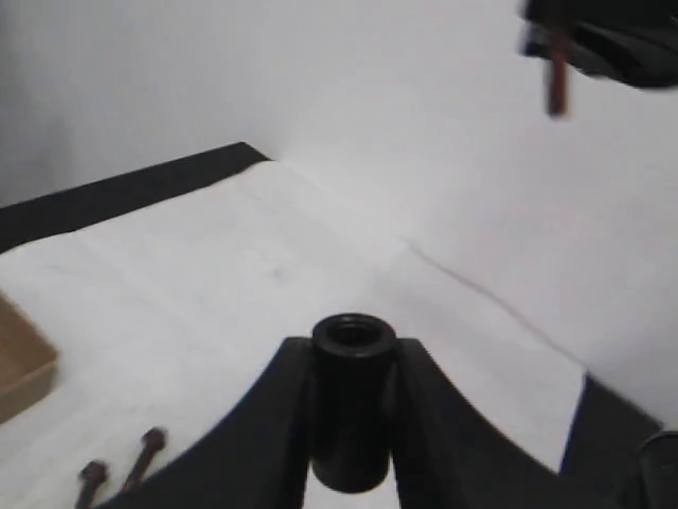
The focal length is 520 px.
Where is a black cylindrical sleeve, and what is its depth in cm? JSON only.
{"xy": [352, 428], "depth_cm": 10.2}
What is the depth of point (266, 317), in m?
0.644
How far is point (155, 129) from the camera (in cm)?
90.7
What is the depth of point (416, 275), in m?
0.786
